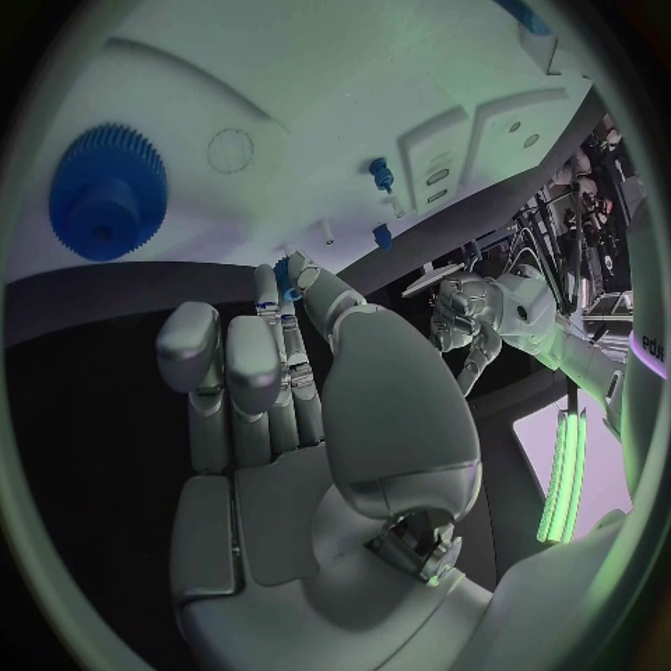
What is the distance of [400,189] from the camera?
0.152m

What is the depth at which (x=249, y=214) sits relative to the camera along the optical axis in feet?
0.373

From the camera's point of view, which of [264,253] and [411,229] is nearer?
[264,253]

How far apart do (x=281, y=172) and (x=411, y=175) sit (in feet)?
0.346

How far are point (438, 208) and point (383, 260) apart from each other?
0.165m

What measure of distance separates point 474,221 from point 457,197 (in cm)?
20.0

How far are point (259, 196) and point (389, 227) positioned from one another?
179mm

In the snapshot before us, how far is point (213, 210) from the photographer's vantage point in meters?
0.093

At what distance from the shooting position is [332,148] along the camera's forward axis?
0.091 meters

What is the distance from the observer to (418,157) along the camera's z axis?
0.346 feet

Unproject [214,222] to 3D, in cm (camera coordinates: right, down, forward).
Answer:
(-7.7, -6.0, 10.3)

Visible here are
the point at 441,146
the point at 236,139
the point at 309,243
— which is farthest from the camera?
the point at 309,243

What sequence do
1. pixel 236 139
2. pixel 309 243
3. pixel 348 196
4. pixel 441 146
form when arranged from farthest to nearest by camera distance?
1. pixel 309 243
2. pixel 348 196
3. pixel 441 146
4. pixel 236 139

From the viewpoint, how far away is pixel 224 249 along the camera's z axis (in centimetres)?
13.4

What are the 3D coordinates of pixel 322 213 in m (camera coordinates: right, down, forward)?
(-0.007, -0.084, 0.149)

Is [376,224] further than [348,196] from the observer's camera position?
Yes

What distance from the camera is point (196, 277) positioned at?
15.1 cm

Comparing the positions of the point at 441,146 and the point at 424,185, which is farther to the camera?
the point at 424,185

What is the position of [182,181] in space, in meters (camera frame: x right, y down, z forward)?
(-0.073, -0.062, 0.064)

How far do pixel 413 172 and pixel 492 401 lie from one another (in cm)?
309.7

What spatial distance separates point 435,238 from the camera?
0.354 metres

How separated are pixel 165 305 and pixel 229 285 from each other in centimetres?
7.8

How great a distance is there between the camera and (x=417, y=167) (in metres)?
0.116
